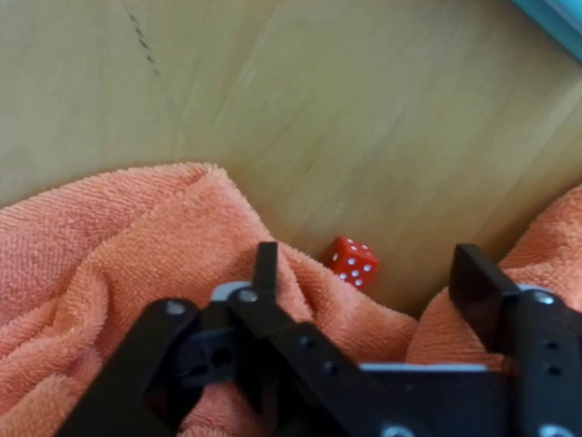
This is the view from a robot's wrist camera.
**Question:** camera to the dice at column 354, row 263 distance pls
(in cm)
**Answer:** 18.3 cm

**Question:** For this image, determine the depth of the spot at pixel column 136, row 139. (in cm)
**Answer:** 16.9 cm

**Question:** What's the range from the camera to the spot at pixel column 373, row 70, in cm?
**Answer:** 16.9 cm

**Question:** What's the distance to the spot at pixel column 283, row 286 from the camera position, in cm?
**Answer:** 15.8 cm

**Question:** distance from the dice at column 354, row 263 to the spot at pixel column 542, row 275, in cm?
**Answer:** 7.1 cm

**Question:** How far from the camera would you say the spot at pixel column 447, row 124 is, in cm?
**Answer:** 18.0 cm

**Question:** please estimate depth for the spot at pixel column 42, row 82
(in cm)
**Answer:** 15.8 cm

